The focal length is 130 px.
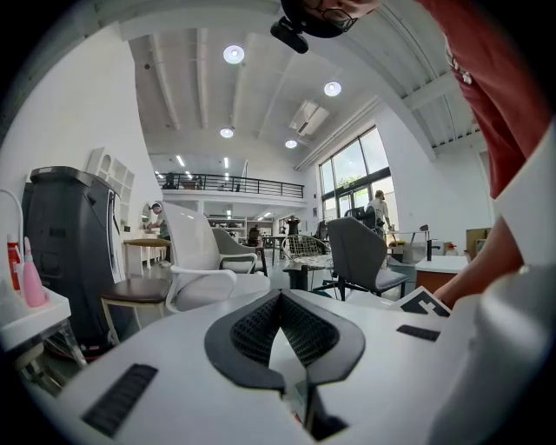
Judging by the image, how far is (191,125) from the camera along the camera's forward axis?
3.59 meters

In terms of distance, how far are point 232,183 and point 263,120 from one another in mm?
2550

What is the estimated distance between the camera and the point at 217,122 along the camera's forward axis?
146.12 inches

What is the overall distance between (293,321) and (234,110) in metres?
4.92

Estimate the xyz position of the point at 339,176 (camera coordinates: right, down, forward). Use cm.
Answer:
(217.9, -169.9, 417.1)

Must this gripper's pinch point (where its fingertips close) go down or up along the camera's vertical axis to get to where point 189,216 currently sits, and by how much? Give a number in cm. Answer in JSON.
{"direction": "up", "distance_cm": 9.9}

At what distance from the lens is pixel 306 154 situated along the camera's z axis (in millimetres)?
4906

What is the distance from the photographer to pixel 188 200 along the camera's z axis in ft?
13.62

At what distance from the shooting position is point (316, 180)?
486.4 cm

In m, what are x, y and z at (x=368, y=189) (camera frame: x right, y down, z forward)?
(2.597, -0.984, 3.203)

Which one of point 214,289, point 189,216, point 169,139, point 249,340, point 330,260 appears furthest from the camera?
point 169,139

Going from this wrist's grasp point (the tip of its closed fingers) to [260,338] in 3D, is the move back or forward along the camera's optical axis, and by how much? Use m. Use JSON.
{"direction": "back", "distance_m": 0.035}

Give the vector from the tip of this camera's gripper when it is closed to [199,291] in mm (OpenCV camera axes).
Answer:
(-362, 254, 406)

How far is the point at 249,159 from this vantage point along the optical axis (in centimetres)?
467.8

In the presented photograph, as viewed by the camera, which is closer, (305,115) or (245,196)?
(305,115)

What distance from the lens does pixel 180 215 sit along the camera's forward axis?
590mm

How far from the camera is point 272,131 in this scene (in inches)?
165.54

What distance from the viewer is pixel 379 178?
112.23 inches

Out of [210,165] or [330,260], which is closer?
[330,260]

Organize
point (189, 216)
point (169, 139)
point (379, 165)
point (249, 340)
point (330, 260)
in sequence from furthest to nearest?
point (169, 139) > point (379, 165) > point (330, 260) > point (189, 216) > point (249, 340)

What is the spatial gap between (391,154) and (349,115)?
1.63 metres

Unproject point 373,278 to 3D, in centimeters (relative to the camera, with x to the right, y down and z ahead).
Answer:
(50.2, 27.8, 56.0)

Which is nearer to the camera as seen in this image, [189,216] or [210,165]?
[189,216]

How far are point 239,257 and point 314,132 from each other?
4.99 metres

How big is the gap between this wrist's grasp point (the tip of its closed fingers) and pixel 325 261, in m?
1.14

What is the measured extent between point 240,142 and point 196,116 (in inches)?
70.34

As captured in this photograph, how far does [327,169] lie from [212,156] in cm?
436.1
